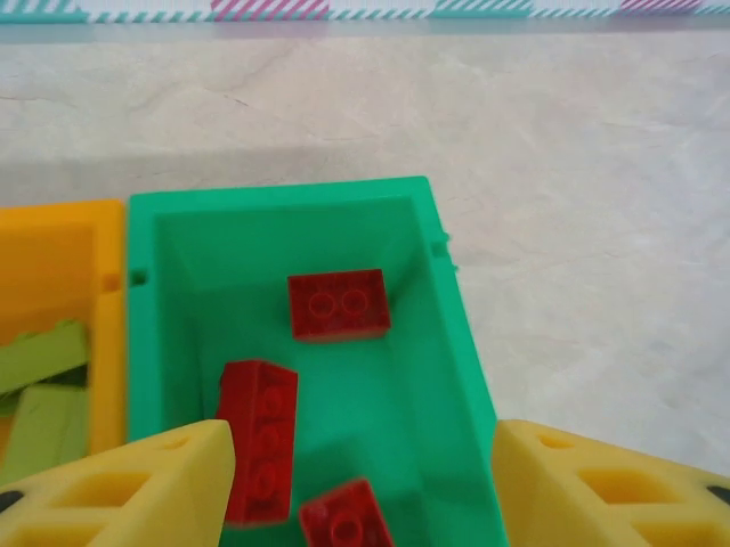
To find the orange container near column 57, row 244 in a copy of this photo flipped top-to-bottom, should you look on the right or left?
left
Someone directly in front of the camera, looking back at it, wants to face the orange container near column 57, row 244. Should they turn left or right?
right
